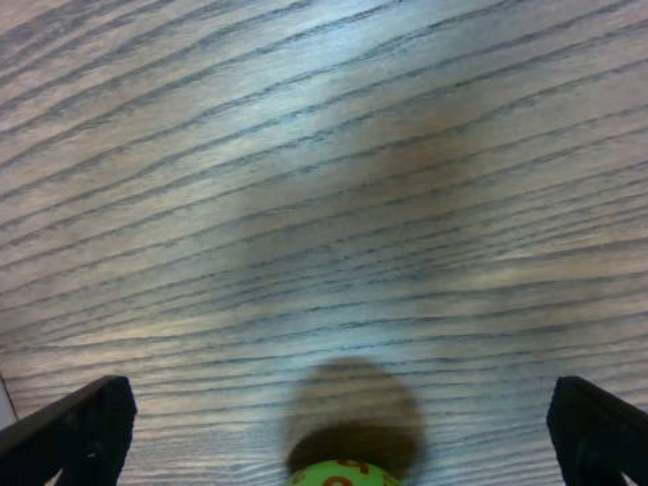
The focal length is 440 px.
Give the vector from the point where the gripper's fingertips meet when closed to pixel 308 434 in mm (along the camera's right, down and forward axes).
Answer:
(-9, 45, 86)

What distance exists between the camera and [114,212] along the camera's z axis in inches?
6.26

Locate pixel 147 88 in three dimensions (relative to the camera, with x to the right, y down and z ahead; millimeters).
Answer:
(-58, -51, 144)

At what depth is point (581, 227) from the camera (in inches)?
5.60

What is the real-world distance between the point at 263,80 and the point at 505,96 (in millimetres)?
75

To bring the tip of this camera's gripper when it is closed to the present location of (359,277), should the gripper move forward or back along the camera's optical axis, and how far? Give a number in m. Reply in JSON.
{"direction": "forward", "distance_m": 0.062}

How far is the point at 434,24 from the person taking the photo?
0.421ft

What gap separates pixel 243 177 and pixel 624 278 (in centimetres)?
13.4

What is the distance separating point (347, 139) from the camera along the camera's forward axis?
142mm

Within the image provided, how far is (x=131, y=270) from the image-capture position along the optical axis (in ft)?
0.544

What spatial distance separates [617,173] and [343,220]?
0.089 meters

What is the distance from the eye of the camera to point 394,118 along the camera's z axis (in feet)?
0.453

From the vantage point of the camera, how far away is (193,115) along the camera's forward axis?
14.5 centimetres

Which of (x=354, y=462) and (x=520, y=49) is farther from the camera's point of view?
(x=354, y=462)

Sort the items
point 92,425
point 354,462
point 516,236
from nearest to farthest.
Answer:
point 92,425 < point 516,236 < point 354,462

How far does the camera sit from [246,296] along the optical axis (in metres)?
0.164

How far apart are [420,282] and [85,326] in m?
0.132

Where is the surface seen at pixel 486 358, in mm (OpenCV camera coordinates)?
(61, 43, 161)

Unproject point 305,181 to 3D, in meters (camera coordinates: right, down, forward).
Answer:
(-0.006, -0.021, 0.148)

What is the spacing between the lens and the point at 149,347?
0.578ft

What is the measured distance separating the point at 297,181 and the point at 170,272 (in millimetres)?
60

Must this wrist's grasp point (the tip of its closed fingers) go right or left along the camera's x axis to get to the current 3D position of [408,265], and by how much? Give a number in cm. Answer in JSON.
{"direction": "right", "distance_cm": 2.7}

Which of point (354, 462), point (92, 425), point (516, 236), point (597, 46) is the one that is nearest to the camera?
point (92, 425)

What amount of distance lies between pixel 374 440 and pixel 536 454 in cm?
6.5

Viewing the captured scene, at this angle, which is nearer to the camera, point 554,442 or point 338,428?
point 554,442

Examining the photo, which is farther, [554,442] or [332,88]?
[332,88]

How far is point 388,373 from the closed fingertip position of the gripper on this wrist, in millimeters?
78
